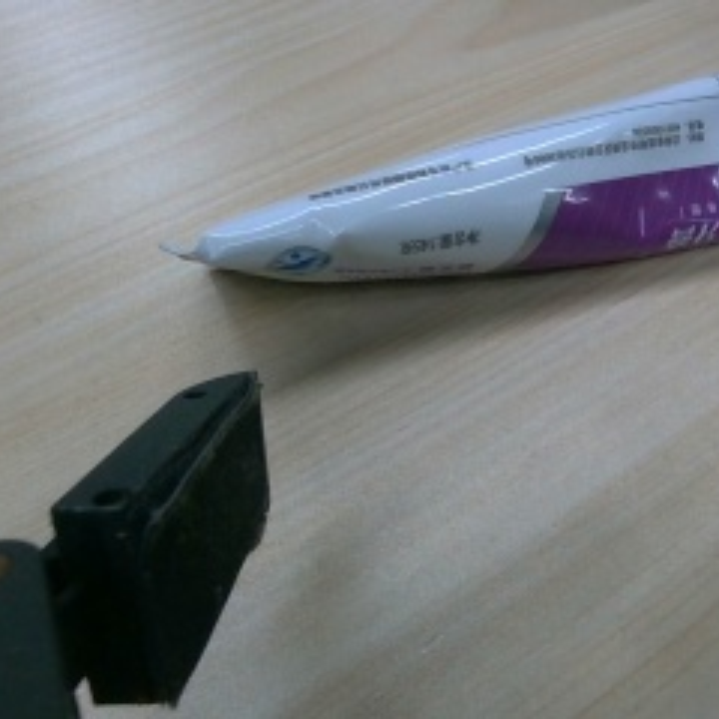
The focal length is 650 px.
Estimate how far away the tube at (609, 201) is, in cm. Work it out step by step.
Physical span ≈ 3.3 cm
Endpoints: (587, 112), (623, 258)
Span in the image = √((623 - 587)² + (258 - 112)²) = 150 px
Depth = focal length × physical span / span in the image = 650 × 3.3 / 150 = 14.3 cm
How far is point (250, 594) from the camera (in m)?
0.117
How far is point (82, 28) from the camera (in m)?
0.206
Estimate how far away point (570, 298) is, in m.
0.152
